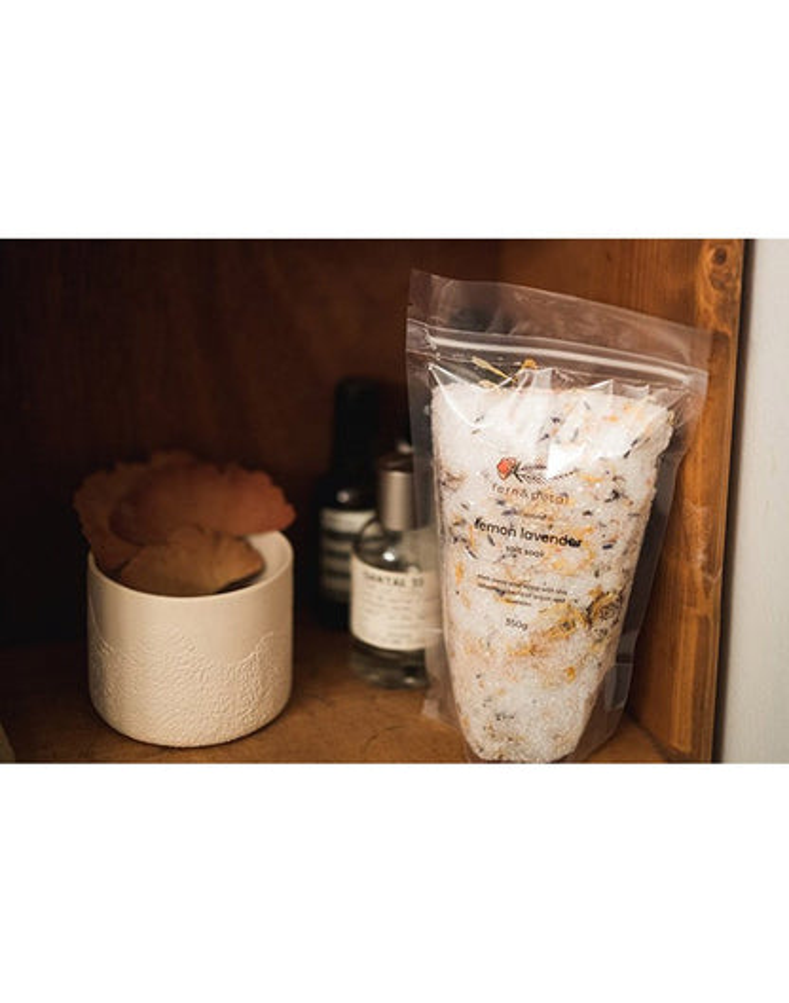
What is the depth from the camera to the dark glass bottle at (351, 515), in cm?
75.9
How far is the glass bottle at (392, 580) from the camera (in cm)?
68.5
